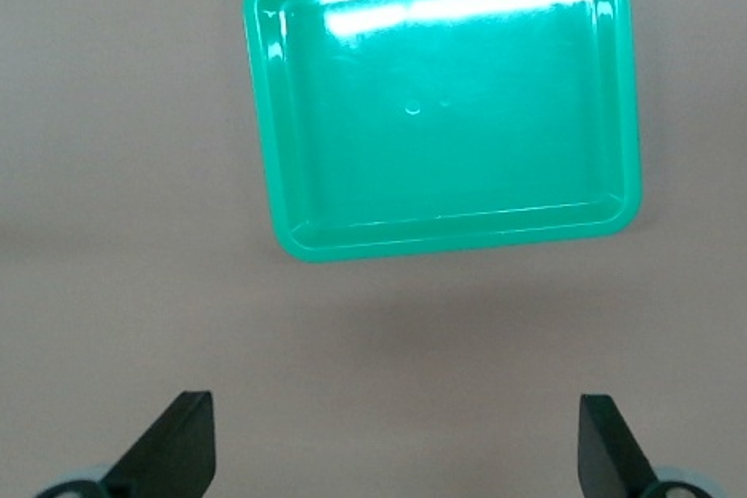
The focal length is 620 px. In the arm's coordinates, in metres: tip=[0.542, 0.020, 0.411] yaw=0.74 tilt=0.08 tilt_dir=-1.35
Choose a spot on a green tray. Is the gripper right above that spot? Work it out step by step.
Green tray: at (444, 88)
Where the gripper would land: (445, 169)
Offset right in the image ≈ 0.001 m
Offset up in the image ≈ 0.075 m
Image right, in the arm's axes = (cos(yaw), sin(yaw)) = (cos(0.74), sin(0.74)) = (0.738, 0.674)
Image up, in the arm's axes = (-sin(yaw), cos(yaw)) = (-0.674, 0.738)
Move = offset right * image right + offset up * image up = 0.001 * (0.738, 0.674) + 0.075 * (-0.674, 0.738) = (-0.050, 0.056) m
Target = tip + move = (0.542, 0.020) + (-0.050, 0.056) = (0.492, 0.076) m
Length of the move = sqrt((-0.050)^2 + 0.056^2) = 0.075 m
Lined up (within 0.02 m)? 0.075 >= 0.02, so no
